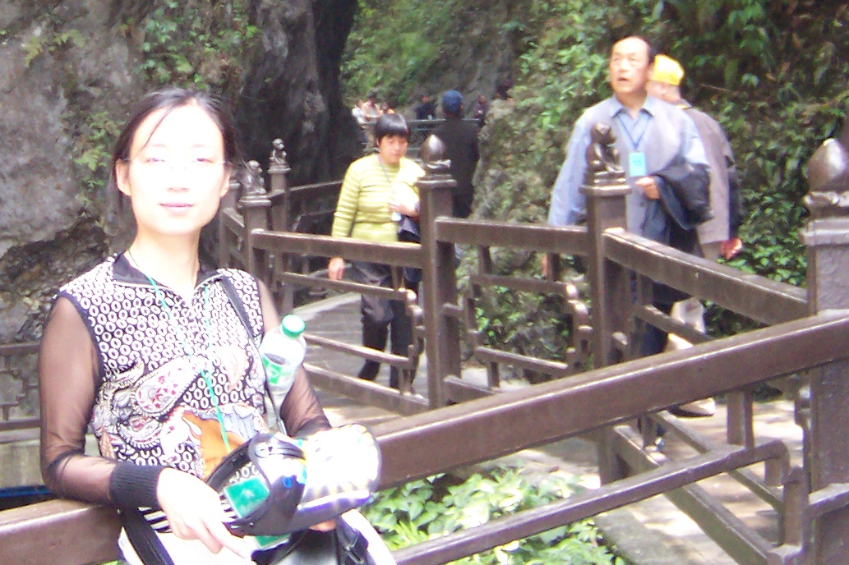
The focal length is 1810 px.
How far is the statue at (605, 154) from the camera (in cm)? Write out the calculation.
Opposite edges: (604, 123), (604, 183)
True span ~ 22.0 cm
Apparent span = 183 - 123 = 60 px
Distance from the camera = focal length * true span / apparent span = 1810 * 22.0 / 60 = 663.7 cm
